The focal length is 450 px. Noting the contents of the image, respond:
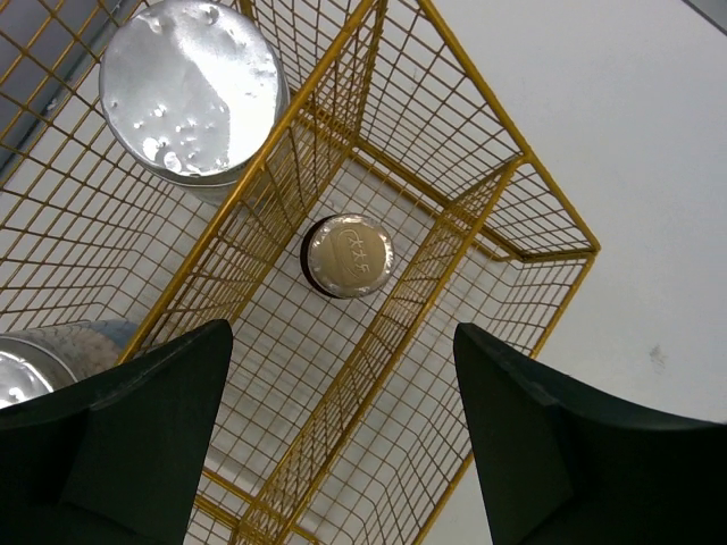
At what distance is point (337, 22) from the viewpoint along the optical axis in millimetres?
333

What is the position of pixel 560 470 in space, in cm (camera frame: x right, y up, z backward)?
(3.3, -3.1, -7.2)

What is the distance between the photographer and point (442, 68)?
34.3 centimetres

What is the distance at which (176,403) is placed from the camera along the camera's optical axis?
0.351 feet

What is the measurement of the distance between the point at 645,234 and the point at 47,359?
406 millimetres

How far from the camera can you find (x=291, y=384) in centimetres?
32.3

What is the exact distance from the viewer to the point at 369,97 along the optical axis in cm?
32.9

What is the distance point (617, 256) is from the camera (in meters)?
0.357

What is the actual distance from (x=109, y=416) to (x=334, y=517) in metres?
0.292

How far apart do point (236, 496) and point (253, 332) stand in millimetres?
120

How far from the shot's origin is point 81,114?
31.3 cm

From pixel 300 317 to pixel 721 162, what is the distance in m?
0.374

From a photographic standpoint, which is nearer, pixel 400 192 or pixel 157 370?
pixel 157 370

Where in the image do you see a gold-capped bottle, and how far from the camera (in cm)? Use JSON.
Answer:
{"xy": [350, 256], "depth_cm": 14.2}

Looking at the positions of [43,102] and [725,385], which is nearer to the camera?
[43,102]

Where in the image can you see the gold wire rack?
[500,170]

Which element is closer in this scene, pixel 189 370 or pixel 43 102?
pixel 189 370

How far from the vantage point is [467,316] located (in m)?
0.342

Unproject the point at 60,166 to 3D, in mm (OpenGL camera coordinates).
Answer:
(-211, 80, -310)
